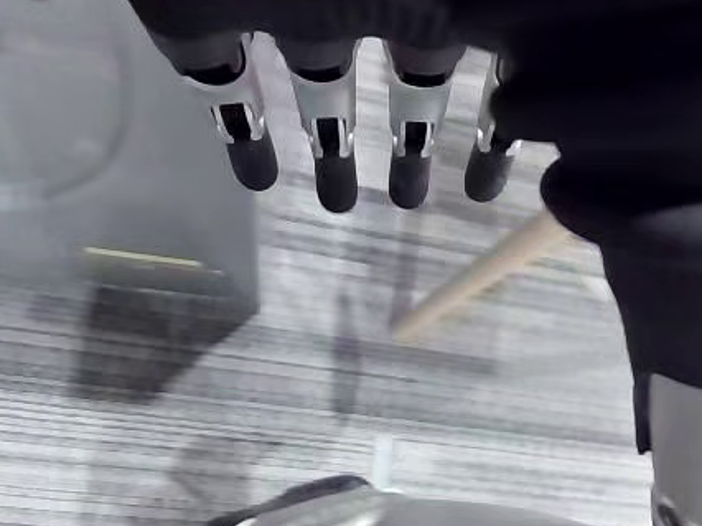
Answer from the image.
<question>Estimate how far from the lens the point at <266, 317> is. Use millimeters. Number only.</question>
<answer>579</answer>
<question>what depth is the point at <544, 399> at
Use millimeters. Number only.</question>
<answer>576</answer>
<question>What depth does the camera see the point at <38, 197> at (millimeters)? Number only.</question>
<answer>312</answer>
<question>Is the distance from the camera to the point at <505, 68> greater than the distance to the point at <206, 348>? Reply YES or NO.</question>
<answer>NO.</answer>
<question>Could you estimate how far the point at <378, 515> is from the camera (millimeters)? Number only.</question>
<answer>236</answer>
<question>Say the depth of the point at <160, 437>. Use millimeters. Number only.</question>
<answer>542</answer>
